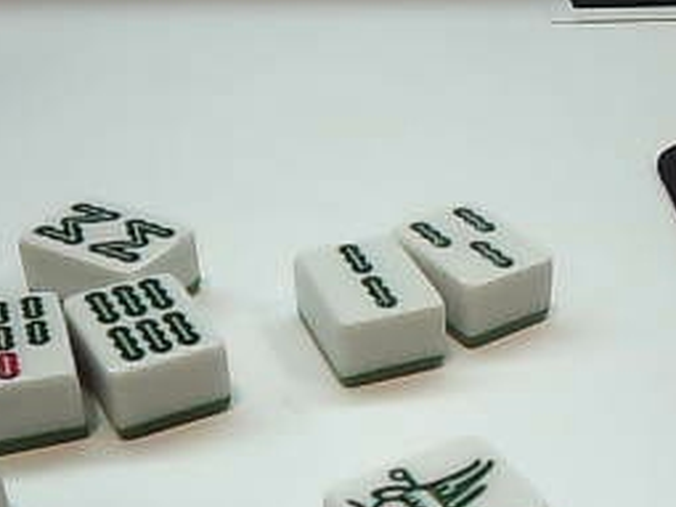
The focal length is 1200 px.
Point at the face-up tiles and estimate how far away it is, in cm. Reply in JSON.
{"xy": [88, 346], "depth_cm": 32.0}
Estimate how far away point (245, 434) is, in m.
0.325
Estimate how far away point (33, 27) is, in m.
0.562
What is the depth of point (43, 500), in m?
0.303
